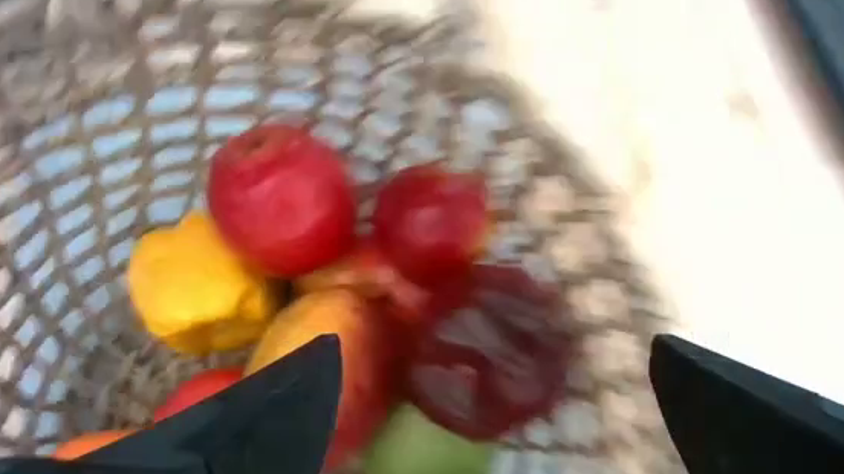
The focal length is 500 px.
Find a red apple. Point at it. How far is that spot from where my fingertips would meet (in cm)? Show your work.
Where the fingertips would meet: at (506, 353), depth ≈ 10.9 cm
Red apple: at (282, 194), depth ≈ 23.4 cm
Ahead = object depth - fingertip depth = 23.4 - 10.9 = 12.5 cm
Right of the fingertips ≈ -9.4 cm
Down from the fingertips ≈ -5.3 cm
Distance = √(ahead² + right² + down²) = √(12.5² + (-9.4)² + (-5.3)²) = 16.5 cm
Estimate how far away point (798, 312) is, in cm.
33.9
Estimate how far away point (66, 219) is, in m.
0.27
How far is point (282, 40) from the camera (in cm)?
20.5
